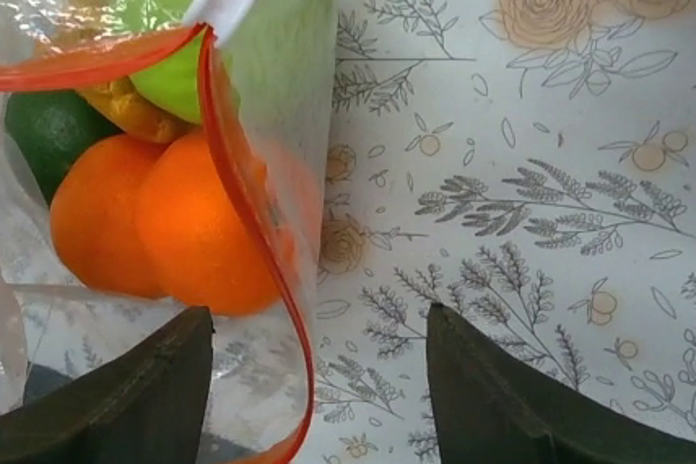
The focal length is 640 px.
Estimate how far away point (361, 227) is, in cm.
30.3
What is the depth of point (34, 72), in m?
0.133
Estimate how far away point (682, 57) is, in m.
0.242
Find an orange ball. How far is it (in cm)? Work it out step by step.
Location: (98, 243)
Opposite edges: (106, 139), (107, 290)
Size in pixels = √((107 − 106)² + (290 − 139)²) = 151 px
Physical size ≈ 6.8 cm
Distance from the camera = focal length × physical size / size in pixels = 640 × 6.8 / 151 = 28.8 cm
